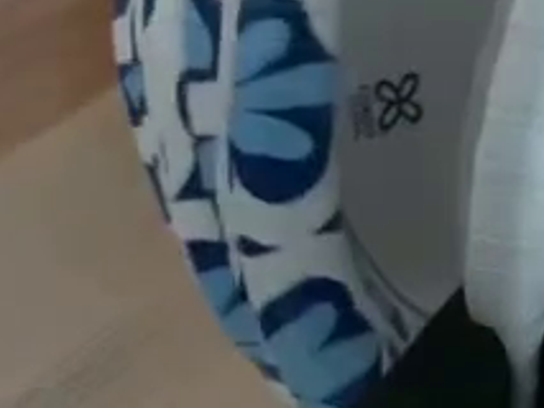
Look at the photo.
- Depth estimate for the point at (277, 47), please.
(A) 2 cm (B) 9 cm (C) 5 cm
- B
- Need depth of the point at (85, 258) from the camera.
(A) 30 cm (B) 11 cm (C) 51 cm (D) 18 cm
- D
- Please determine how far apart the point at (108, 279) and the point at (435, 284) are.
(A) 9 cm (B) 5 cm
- A
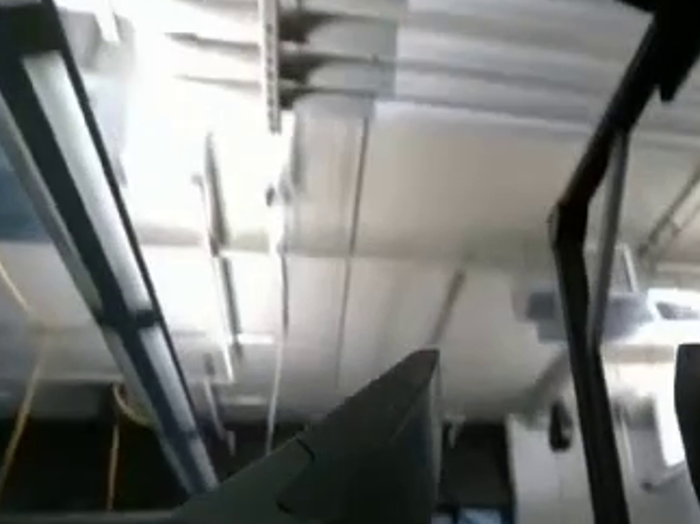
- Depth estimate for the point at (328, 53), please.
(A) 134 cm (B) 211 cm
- A
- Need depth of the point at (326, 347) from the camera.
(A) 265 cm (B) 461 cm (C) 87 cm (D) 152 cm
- A
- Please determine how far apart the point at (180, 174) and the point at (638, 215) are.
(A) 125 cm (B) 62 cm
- A
